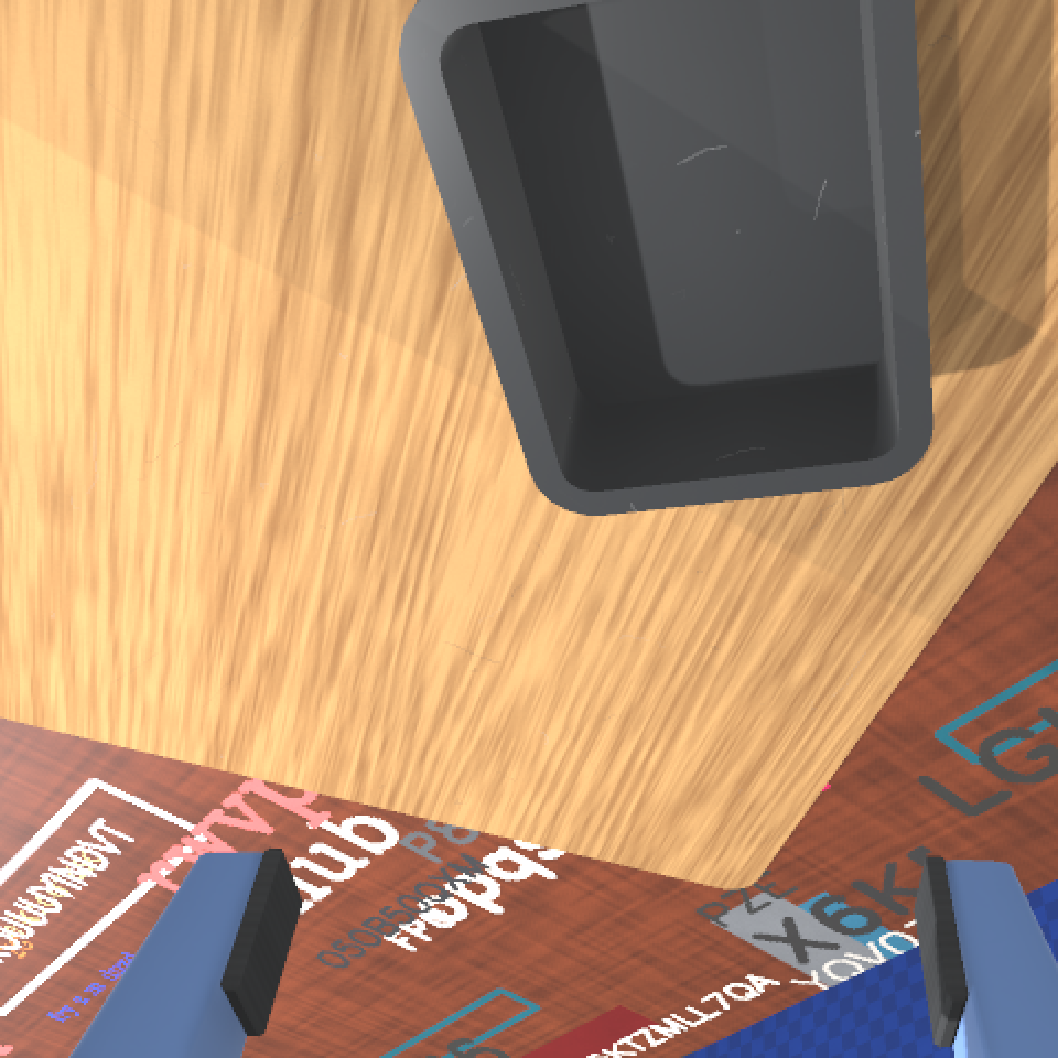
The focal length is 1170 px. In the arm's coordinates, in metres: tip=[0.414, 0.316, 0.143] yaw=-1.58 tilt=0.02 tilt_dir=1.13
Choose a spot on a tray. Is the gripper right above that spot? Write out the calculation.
Tray: pixel (688, 236)
Spot straight below the gripper: (669, 215)
Gap right in the image ≈ 0.004 m
Gap up in the image ≈ -0.005 m
Image right, in the arm's axes = (cos(yaw), sin(yaw)) = (cos(-1.58), sin(-1.58)) = (-0.009, -1.000)
Image up, in the arm's axes = (-sin(yaw), cos(yaw)) = (1.000, -0.009)
Move = gap right × image right + gap up × image up = 0.004 × (-0.009, -1.000) + (-0.005) × (1.000, -0.009) = (-0.005, -0.004) m
New position = tip + move = (0.414, 0.316) + (-0.005, -0.004) = (0.409, 0.312) m
Distance to move = √((-0.005)² + (-0.004)²) = 0.006 m
Lined up (within 0.02 m)? 0.006 < 0.02, so yes
